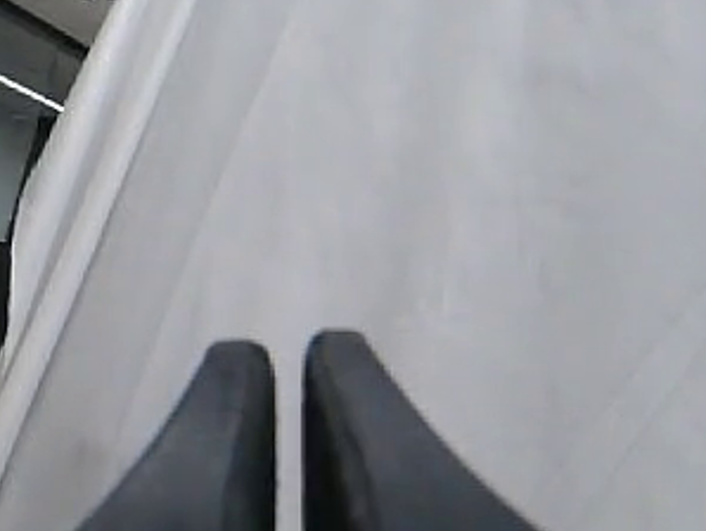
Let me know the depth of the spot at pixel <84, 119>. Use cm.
105 cm

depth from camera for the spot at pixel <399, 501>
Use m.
0.08 m

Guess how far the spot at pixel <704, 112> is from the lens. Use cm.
88 cm

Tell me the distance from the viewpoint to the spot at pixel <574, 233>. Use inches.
35 in

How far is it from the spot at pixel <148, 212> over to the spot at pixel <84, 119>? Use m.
0.11 m

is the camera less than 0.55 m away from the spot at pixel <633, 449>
No

